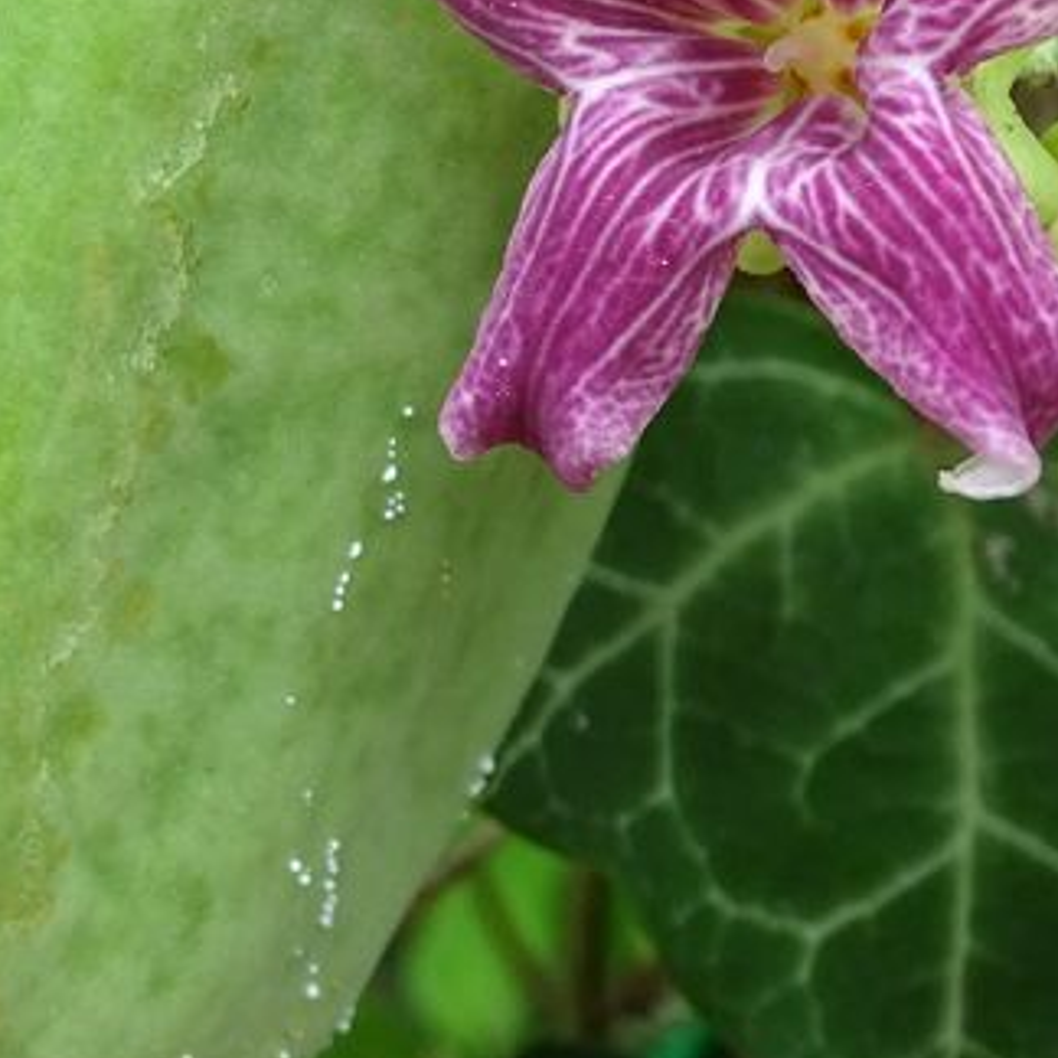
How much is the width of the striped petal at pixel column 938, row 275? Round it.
1 cm
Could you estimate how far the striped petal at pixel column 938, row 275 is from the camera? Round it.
25 cm
